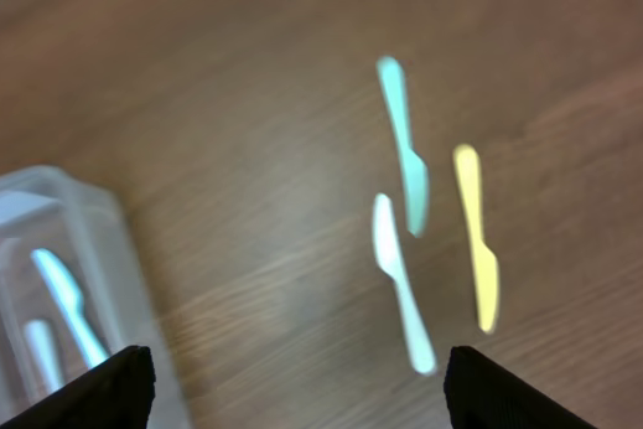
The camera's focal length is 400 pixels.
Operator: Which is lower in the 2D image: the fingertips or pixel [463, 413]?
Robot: pixel [463, 413]
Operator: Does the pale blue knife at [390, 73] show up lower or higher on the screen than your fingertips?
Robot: higher
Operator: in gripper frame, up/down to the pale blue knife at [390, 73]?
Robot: 39 millimeters up
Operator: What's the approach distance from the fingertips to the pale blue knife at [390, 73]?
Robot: roughly 352 millimeters
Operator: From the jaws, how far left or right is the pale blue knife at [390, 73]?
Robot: 95 millimeters right
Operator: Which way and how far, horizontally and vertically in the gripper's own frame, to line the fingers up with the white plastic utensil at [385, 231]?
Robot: 89 millimeters right and 101 millimeters down
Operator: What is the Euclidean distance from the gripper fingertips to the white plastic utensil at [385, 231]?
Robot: roughly 314 millimeters
